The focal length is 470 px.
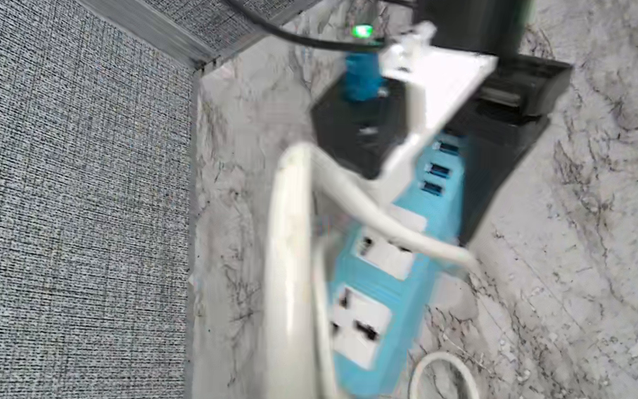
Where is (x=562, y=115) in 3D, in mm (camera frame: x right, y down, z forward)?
(213, -70, 438)

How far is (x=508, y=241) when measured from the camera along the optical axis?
0.436 metres

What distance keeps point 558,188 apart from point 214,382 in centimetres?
43.5

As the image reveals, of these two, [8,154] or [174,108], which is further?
[174,108]

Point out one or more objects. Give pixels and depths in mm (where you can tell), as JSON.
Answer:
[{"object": "white cord", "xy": [290, 312]}, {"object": "strip", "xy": [379, 305], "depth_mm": 252}]

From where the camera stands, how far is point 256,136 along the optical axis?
25.73 inches

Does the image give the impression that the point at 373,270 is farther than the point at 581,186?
No

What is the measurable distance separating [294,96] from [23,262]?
38.3 centimetres

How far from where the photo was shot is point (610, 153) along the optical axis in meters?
0.409

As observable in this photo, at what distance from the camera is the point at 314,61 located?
626 mm

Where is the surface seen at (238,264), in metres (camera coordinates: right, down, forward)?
(-0.106, 0.080, 0.611)

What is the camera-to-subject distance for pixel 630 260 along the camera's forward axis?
38.4 cm

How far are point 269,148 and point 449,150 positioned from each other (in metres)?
0.412

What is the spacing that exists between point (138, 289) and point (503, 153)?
54.1cm

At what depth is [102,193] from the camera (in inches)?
24.50

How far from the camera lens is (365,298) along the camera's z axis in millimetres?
256

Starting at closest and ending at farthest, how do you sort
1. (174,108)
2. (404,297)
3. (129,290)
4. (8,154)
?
(404,297) < (8,154) < (129,290) < (174,108)

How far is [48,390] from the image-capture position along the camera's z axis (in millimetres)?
513
